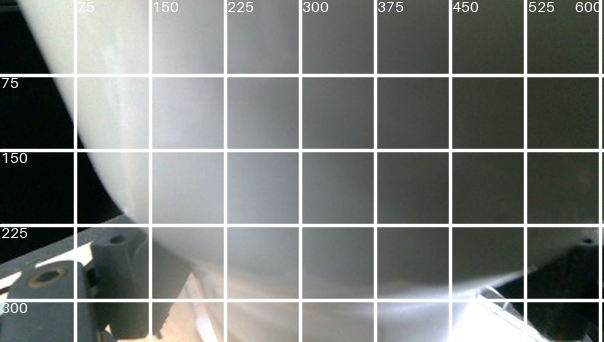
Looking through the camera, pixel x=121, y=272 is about 6.8cm away.
